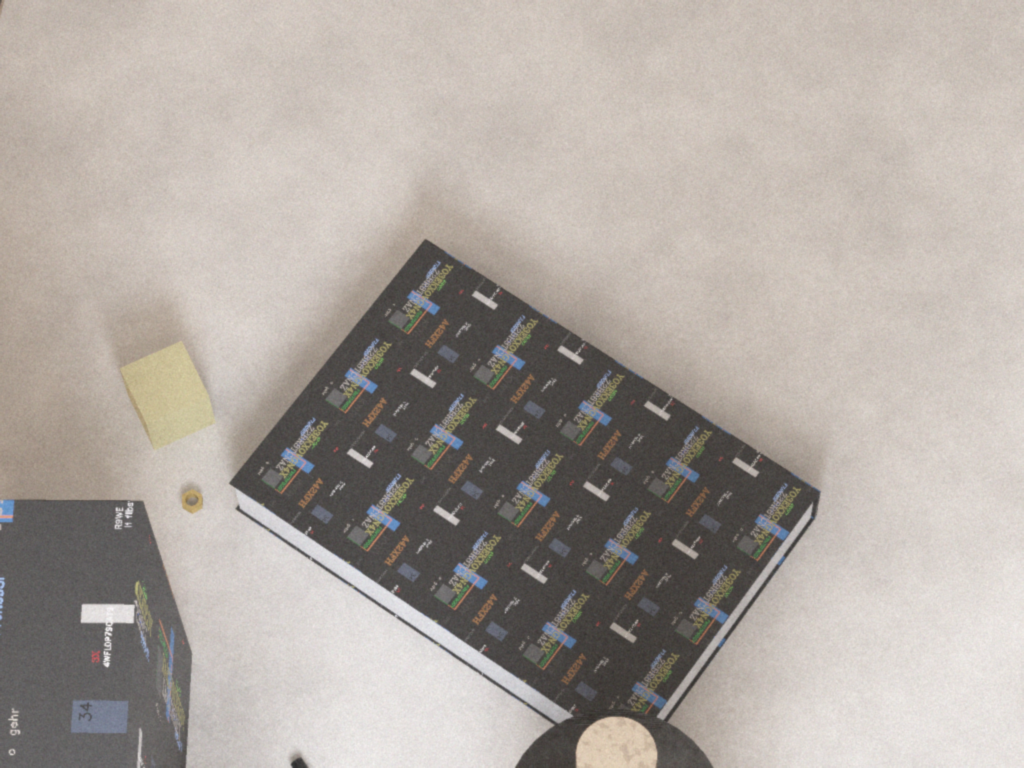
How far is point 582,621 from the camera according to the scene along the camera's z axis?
1551 millimetres

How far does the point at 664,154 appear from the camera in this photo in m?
1.687

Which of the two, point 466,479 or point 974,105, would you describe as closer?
point 466,479

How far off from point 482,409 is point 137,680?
0.274 metres

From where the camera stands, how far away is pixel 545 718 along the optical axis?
156.7 centimetres

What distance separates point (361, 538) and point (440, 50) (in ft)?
0.937

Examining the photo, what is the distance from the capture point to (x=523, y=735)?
5.133ft

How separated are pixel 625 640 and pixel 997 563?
18.9cm

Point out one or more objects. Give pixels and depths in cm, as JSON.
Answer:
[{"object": "nut", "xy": [192, 495], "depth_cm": 161.4}, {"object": "cube", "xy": [168, 395], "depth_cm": 160.2}]

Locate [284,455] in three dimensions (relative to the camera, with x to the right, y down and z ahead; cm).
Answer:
(-10.8, 3.4, 158.7)

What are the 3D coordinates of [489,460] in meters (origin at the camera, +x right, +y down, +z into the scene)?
(-0.011, 0.036, 1.584)

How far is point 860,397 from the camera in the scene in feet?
5.352

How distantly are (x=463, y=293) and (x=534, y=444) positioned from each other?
3.42 inches

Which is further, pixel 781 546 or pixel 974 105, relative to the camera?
pixel 974 105

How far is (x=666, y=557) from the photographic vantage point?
1563mm

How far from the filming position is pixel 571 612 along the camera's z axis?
155.3 cm

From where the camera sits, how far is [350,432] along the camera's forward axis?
1.592m
